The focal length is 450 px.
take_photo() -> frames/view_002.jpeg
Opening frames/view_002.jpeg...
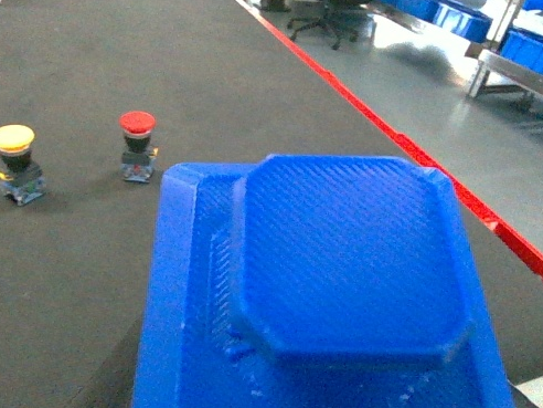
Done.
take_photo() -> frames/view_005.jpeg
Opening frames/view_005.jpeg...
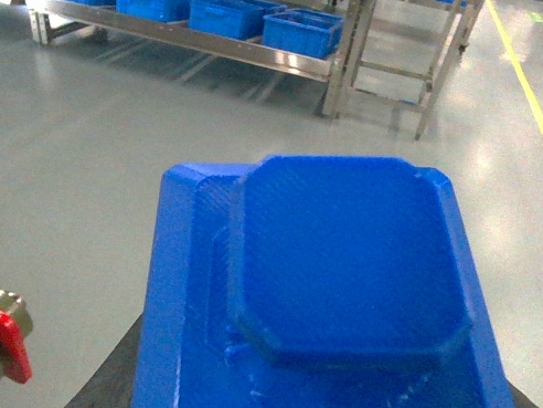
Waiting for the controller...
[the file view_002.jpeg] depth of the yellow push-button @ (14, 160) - 44 cm
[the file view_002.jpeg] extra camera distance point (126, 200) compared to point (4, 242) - 8 cm
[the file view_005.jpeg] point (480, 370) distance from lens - 7 cm
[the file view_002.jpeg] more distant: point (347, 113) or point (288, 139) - Point (347, 113)
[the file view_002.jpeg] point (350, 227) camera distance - 7 cm
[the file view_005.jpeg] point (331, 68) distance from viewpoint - 239 cm
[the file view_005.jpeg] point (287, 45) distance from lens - 236 cm
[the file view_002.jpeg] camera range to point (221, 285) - 7 cm
